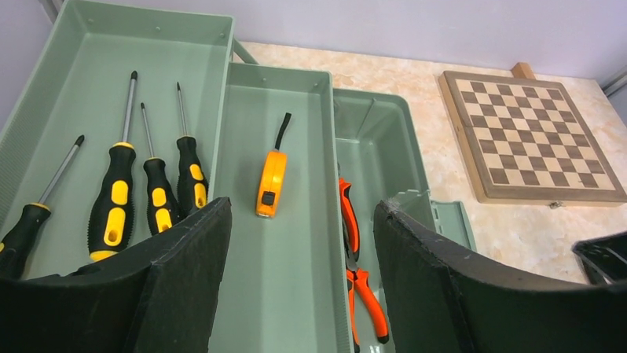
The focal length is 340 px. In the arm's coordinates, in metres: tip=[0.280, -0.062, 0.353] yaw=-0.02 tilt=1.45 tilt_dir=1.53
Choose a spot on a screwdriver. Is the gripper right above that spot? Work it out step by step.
Screwdriver: pixel (3, 264)
Spot straight below the gripper: (262, 302)
Gap right in the image: about -0.185 m
Gap up in the image: about 0.002 m
Image right, in the arm's axes = (cos(yaw), sin(yaw)) = (cos(-0.02), sin(-0.02)) = (1.000, -0.020)
Image up, in the arm's axes = (-sin(yaw), cos(yaw)) = (0.020, 1.000)
Move = gap right * image right + gap up * image up = -0.185 * (1.000, -0.020) + 0.002 * (0.020, 1.000) = (-0.185, 0.006) m
New position = tip + move = (0.280, -0.062) + (-0.185, 0.006) = (0.095, -0.056) m
Distance to move = sqrt((-0.185)^2 + 0.006^2) = 0.185 m
Lined up (within 0.02 m)? 0.185 >= 0.02, so no
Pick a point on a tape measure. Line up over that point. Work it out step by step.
Tape measure: pixel (276, 158)
Spot straight below the gripper: (262, 302)
Gap right in the image: about 0.001 m
Gap up in the image: about 0.125 m
Image right, in the arm's axes = (cos(yaw), sin(yaw)) = (cos(-0.02), sin(-0.02)) = (1.000, -0.020)
Image up, in the arm's axes = (-sin(yaw), cos(yaw)) = (0.020, 1.000)
Move = gap right * image right + gap up * image up = 0.001 * (1.000, -0.020) + 0.125 * (0.020, 1.000) = (0.004, 0.125) m
New position = tip + move = (0.280, -0.062) + (0.004, 0.125) = (0.284, 0.063) m
Distance to move = sqrt(0.004^2 + 0.125^2) = 0.125 m
Lined up to begin with (within 0.02 m)? 0.125 >= 0.02, so no
